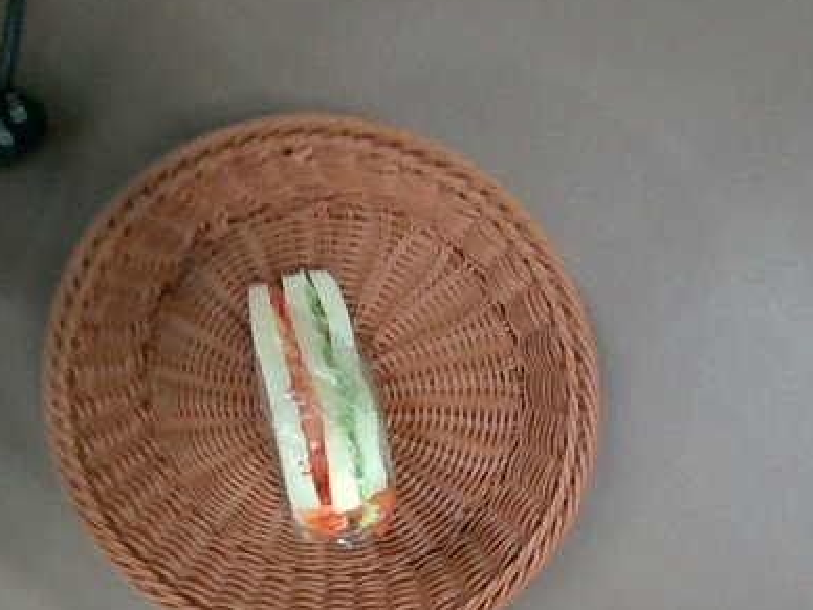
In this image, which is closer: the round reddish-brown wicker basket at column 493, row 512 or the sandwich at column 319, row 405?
sandwich
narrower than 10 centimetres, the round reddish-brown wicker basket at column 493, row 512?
no
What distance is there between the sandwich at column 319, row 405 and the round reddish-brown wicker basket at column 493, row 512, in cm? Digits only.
13.6
